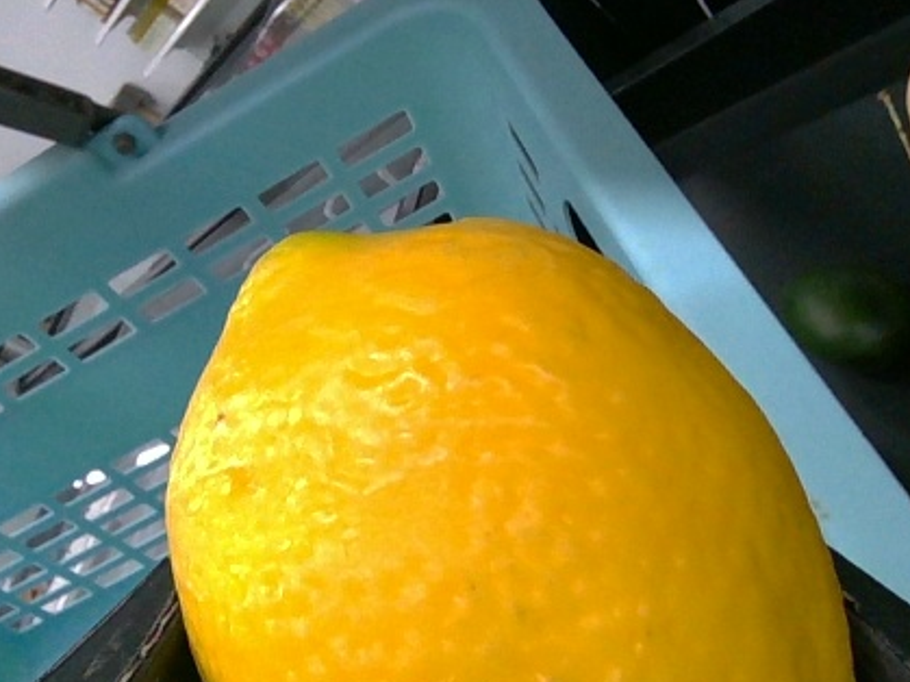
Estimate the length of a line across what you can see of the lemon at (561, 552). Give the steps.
Actual size ≈ 5.8 cm
Edge pixels: (172, 552), (826, 552)
Size in pixels = 826 - 172 = 654 px
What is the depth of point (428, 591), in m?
0.07
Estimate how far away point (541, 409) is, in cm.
6.8
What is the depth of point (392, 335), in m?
0.07
